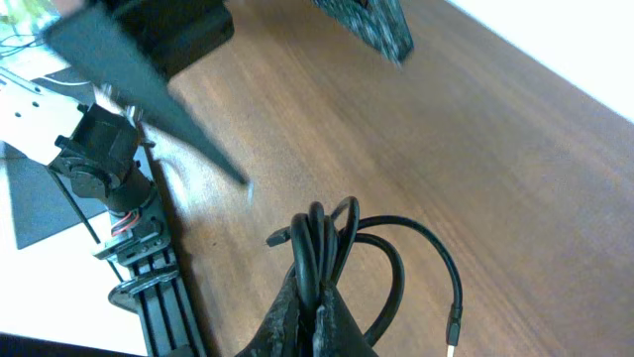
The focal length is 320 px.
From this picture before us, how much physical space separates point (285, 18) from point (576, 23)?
22.34 inches

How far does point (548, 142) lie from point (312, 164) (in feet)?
1.27

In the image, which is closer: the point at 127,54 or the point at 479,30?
the point at 127,54

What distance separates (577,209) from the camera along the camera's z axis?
1.487ft

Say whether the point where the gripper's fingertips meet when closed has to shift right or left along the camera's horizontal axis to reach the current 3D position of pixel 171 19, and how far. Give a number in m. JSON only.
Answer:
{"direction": "left", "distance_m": 0.070}

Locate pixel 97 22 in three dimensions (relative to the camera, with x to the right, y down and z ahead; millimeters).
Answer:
(-76, -54, 111)

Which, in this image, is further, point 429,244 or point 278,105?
point 278,105

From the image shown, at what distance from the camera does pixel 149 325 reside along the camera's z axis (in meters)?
0.38

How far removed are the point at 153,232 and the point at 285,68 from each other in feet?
1.31

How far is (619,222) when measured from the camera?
0.44 meters

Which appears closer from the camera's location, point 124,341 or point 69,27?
point 69,27

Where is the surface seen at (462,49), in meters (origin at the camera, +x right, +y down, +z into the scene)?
(0.306, -0.267, 0.661)

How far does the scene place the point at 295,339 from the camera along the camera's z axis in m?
0.06

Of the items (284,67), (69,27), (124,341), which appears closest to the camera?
(69,27)

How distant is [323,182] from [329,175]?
0.057ft

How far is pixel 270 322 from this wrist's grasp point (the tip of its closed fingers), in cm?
3.0

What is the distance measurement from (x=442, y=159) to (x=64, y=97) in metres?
0.50

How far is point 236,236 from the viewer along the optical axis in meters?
0.45

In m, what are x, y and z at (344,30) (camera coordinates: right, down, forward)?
(0.067, -0.329, 0.715)

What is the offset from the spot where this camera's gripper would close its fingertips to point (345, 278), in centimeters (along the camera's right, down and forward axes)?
(4.0, 9.4, 31.9)

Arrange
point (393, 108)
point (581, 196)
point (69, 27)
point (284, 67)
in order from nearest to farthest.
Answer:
point (69, 27)
point (581, 196)
point (393, 108)
point (284, 67)

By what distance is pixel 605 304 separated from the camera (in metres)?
0.38

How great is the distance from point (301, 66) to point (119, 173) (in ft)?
1.34

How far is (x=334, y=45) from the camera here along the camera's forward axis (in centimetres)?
68.5

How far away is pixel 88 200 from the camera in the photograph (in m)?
0.48

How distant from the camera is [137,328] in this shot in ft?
1.28

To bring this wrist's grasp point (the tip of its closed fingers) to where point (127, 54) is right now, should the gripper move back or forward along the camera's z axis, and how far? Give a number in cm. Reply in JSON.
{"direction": "forward", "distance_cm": 1.9}
